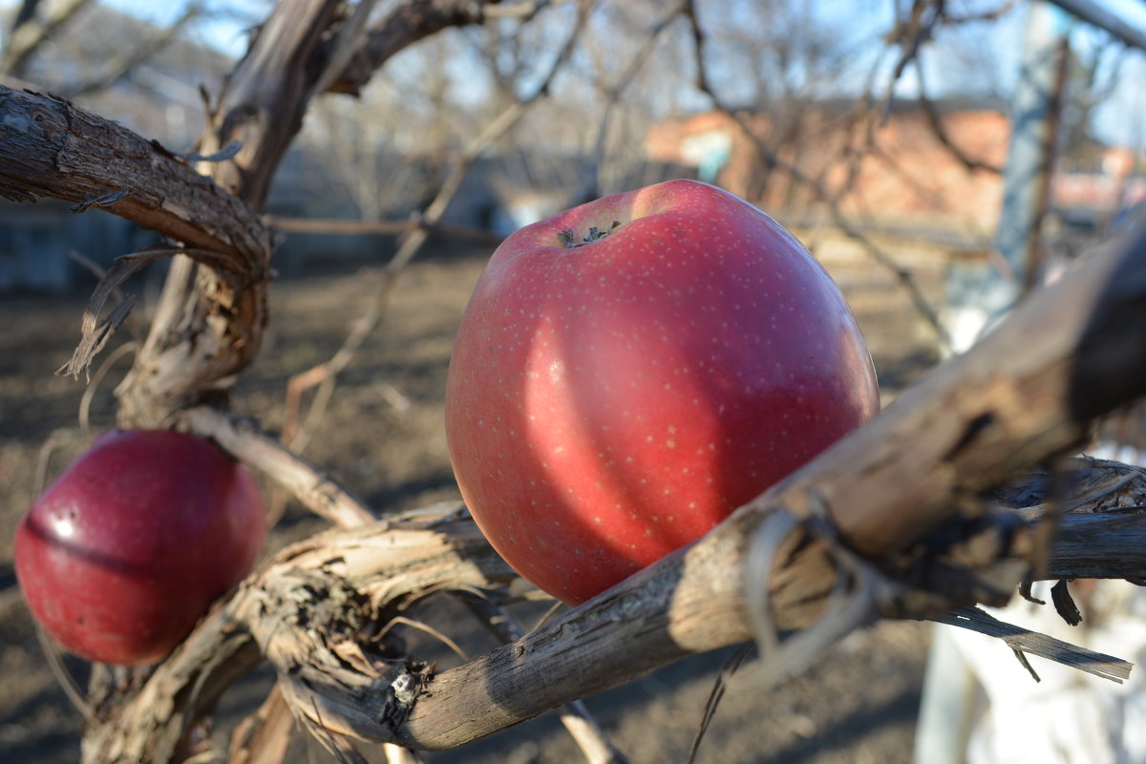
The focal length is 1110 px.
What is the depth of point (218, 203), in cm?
23.4
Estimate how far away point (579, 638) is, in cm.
17.2
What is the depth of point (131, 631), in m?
0.276
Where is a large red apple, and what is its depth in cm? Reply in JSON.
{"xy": [642, 379], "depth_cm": 18.3}
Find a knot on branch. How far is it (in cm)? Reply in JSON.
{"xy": [334, 655], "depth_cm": 23.4}
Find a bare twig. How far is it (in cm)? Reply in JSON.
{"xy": [281, 467], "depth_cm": 28.6}
